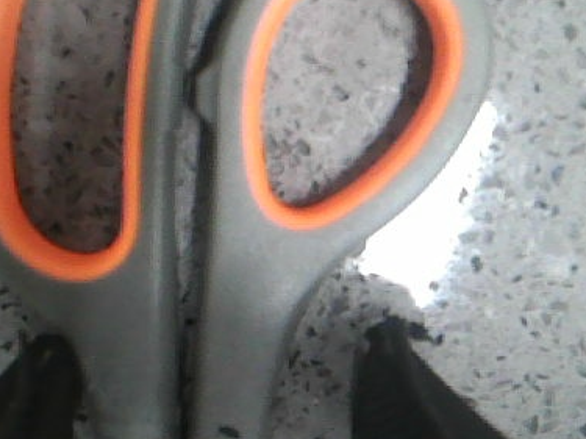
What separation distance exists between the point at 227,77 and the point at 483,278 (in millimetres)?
53

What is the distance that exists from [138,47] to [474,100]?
51 mm

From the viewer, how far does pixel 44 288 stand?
0.376 feet

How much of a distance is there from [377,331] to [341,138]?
0.031m

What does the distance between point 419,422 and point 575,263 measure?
50mm

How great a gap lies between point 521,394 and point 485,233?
1.06 inches

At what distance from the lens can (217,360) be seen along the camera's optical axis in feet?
0.391

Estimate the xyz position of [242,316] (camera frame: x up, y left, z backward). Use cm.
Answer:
(-1.5, 0.8, -11.9)

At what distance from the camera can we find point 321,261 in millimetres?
119

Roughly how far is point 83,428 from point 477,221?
72 mm

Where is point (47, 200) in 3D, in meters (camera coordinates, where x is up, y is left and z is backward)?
(0.003, 0.039, -0.121)

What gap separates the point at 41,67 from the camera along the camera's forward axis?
0.391 ft

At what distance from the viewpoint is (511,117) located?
126mm

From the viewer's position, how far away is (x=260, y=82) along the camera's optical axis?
11.6cm

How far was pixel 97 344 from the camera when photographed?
11.5 cm

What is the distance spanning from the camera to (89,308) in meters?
0.114

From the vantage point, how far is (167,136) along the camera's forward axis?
0.378 ft

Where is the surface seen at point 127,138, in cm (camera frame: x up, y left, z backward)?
(1.2, 2.5, -11.6)
